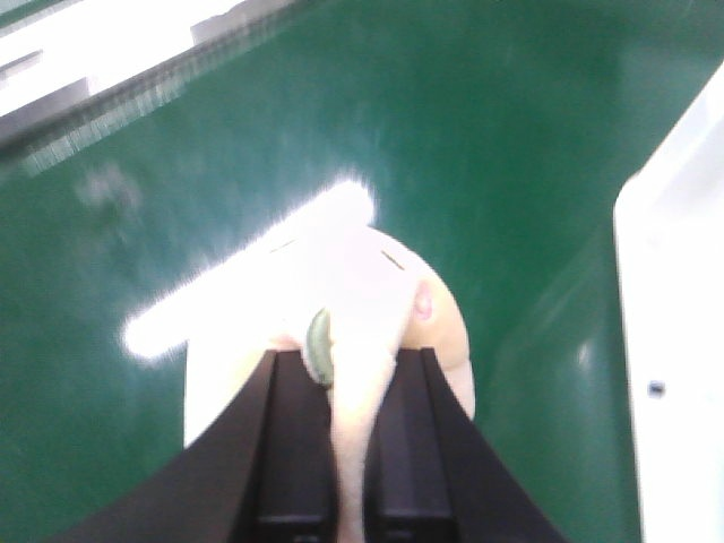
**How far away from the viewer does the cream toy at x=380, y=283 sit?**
0.114m

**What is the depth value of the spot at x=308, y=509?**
0.077m

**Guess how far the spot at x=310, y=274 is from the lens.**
0.116m

